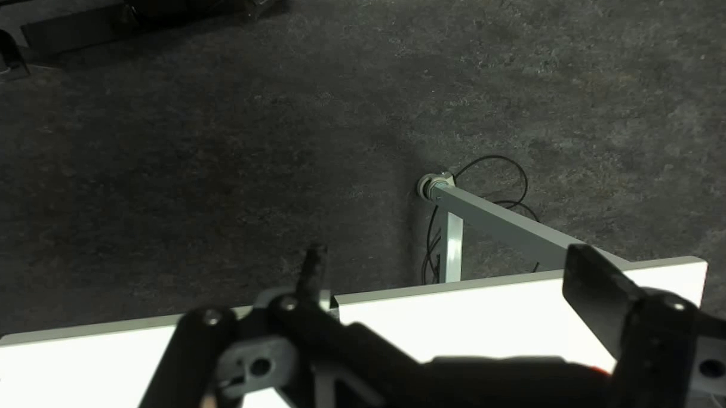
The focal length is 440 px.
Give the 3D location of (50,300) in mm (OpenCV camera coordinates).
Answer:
(-828, 257, 1157)

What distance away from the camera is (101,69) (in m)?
1.053

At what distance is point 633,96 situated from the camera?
1.411 meters

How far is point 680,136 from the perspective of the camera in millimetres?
1490

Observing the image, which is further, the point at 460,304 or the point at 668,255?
the point at 668,255

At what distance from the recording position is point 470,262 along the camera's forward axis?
1401mm

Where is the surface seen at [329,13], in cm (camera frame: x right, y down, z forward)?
(-8.6, -49.7, 113.9)

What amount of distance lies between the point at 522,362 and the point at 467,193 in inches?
41.98

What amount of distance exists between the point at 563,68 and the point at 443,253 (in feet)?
2.222

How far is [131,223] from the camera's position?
1.154m

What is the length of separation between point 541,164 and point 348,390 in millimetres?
1431

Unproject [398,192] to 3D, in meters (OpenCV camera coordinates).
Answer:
(0.106, -0.035, 1.306)

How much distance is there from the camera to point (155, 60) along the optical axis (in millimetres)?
1075

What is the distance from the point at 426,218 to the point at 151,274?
0.803 metres

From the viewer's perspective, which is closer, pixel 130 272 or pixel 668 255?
pixel 130 272

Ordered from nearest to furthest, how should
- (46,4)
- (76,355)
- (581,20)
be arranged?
(76,355), (46,4), (581,20)

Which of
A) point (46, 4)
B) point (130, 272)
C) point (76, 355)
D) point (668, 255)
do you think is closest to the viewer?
point (76, 355)

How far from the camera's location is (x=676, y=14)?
1.372 meters

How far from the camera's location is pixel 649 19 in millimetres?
1355

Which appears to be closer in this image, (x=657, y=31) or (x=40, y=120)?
(x=40, y=120)

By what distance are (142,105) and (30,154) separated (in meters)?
0.288

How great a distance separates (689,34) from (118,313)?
1.919 metres

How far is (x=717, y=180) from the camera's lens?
1575mm
